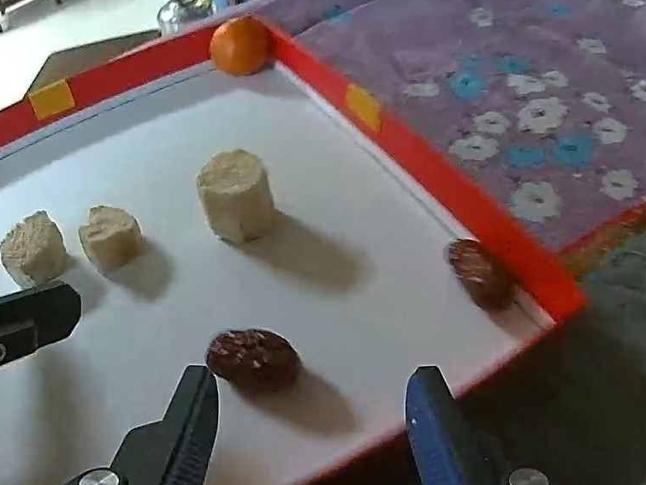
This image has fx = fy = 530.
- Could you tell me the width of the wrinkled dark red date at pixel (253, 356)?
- I'd say 18 millimeters.
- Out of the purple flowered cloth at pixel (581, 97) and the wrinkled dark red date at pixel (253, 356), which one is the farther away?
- The more distant is the purple flowered cloth.
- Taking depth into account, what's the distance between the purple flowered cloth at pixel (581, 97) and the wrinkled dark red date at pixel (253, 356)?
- About 233 millimeters apart.
